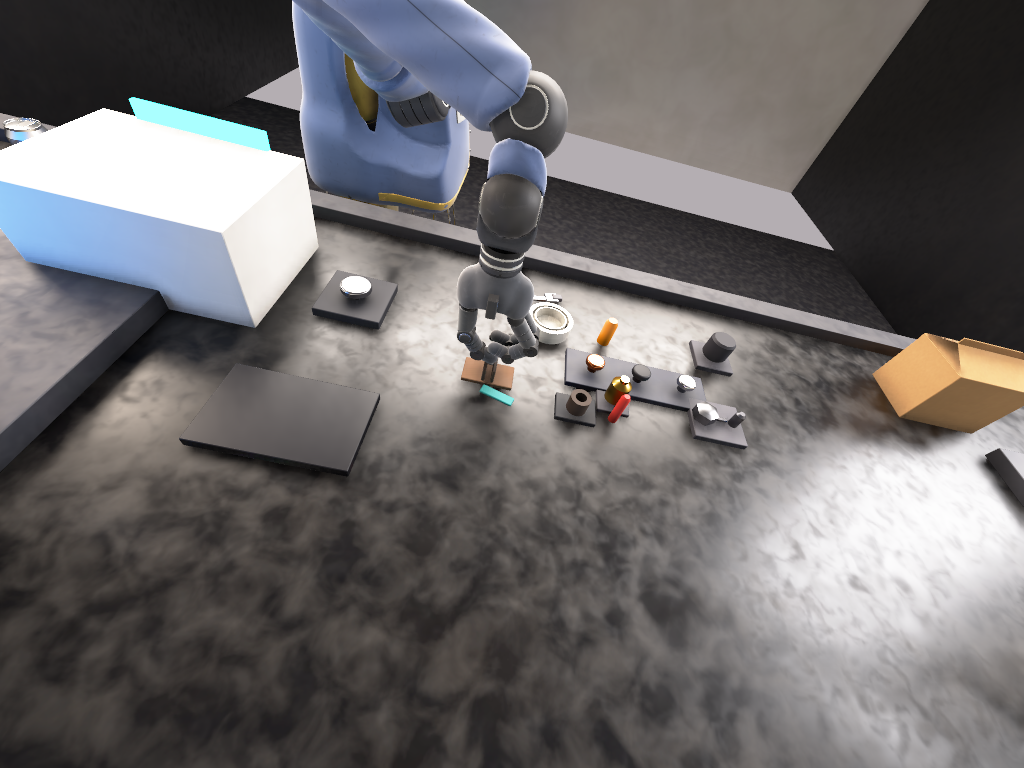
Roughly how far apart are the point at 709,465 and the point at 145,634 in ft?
2.550

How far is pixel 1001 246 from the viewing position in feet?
8.394

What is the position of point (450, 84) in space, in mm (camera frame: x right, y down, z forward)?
(-67, -325, 453)

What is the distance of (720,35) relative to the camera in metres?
3.734

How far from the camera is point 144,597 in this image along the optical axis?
445mm

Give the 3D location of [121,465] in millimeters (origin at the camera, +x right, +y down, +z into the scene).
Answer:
(-491, 102, 525)

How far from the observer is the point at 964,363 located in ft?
2.673

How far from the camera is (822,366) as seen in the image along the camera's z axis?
3.188 ft

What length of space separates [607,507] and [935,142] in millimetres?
4389

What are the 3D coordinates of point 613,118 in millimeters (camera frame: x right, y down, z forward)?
(1044, -2730, 4299)

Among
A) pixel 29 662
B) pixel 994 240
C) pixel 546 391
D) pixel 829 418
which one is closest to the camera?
pixel 29 662

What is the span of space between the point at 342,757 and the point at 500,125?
0.660m

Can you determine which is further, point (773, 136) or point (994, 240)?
point (773, 136)

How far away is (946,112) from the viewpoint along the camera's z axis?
121.43 inches

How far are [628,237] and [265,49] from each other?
136.25 inches

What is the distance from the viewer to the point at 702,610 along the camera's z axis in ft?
1.824

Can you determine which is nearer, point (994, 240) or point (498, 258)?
point (498, 258)

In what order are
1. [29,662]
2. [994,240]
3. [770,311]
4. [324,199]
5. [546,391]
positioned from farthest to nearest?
[994,240] → [770,311] → [324,199] → [546,391] → [29,662]

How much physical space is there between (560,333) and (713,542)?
1.430 ft

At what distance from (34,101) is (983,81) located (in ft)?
18.516

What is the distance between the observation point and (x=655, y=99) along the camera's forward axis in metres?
4.139

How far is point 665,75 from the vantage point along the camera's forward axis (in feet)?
13.088

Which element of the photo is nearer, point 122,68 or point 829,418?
point 829,418
